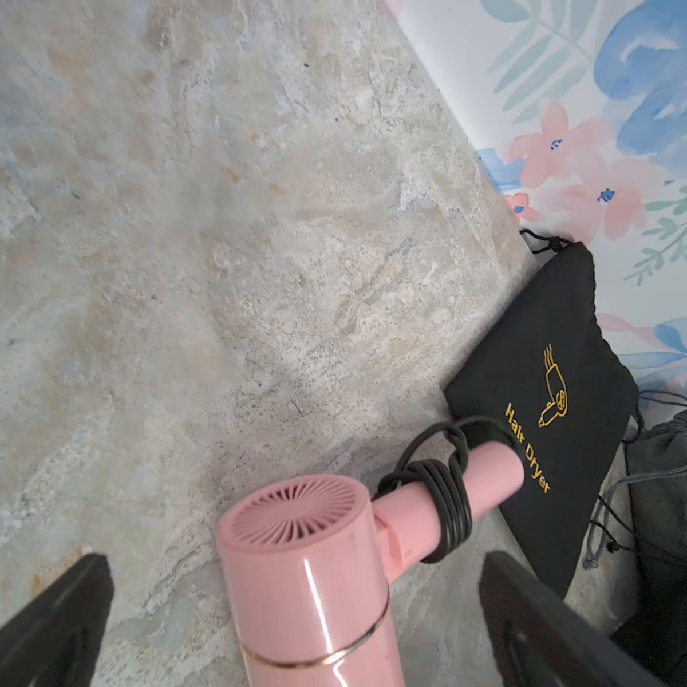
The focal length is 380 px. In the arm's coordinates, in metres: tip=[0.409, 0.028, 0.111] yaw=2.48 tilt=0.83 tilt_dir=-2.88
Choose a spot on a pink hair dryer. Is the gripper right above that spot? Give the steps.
Pink hair dryer: pixel (314, 547)
Going straight down, the gripper lands at: (181, 499)
Offset right in the picture ≈ 0.028 m
Offset up in the picture ≈ -0.008 m
Picture right, in the arm's axes = (cos(yaw), sin(yaw)) = (cos(2.48), sin(2.48)) = (-0.789, 0.614)
Picture up, in the arm's axes = (-sin(yaw), cos(yaw)) = (-0.614, -0.789)
Move = offset right * picture right + offset up * picture up = 0.028 * (-0.789, 0.614) + (-0.008) * (-0.614, -0.789) = (-0.017, 0.024) m
New position = tip + move = (0.409, 0.028) + (-0.017, 0.024) = (0.392, 0.052) m
Distance to move = sqrt((-0.017)^2 + 0.024^2) = 0.029 m
Lined up (within 0.02 m)? 0.029 >= 0.02, so no
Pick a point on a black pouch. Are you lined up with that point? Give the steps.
Black pouch: pixel (543, 375)
Going straight down, the gripper lands at: (181, 499)
Offset right in the picture ≈ 0.325 m
Offset up in the picture ≈ 0.069 m
Picture right, in the arm's axes = (cos(yaw), sin(yaw)) = (cos(2.48), sin(2.48)) = (-0.789, 0.614)
Picture up, in the arm's axes = (-sin(yaw), cos(yaw)) = (-0.614, -0.789)
Move = offset right * picture right + offset up * picture up = 0.325 * (-0.789, 0.614) + 0.069 * (-0.614, -0.789) = (-0.299, 0.145) m
New position = tip + move = (0.409, 0.028) + (-0.299, 0.145) = (0.110, 0.173) m
Distance to move = sqrt((-0.299)^2 + 0.145^2) = 0.332 m
Lined up (within 0.02 m)? 0.332 >= 0.02, so no
